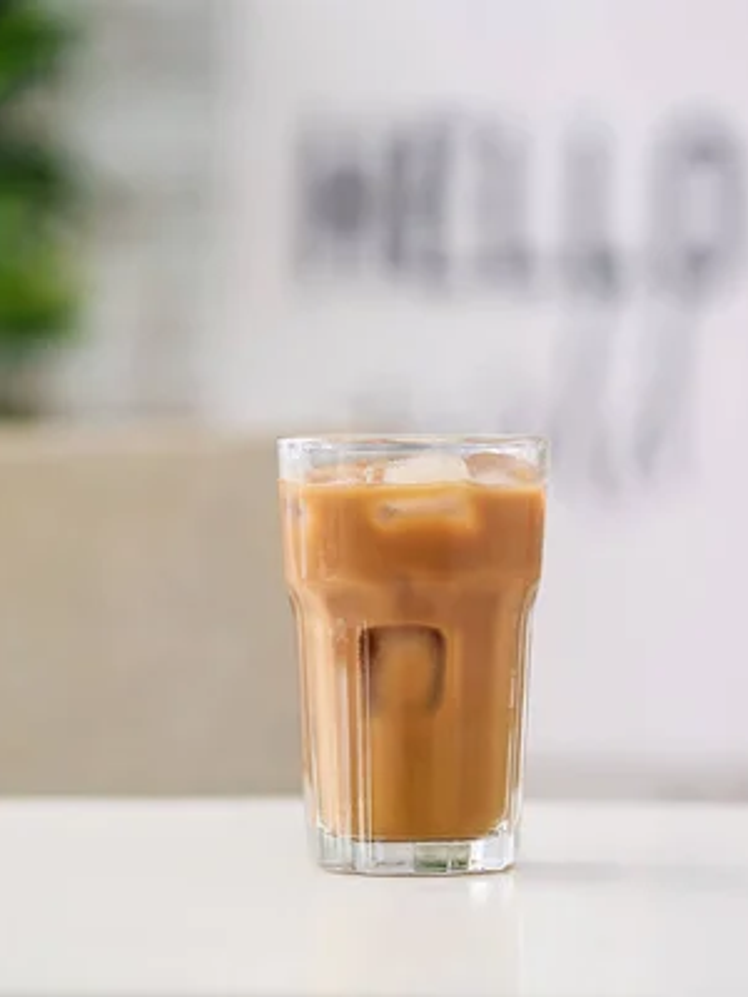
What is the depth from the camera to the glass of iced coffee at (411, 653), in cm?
140.4
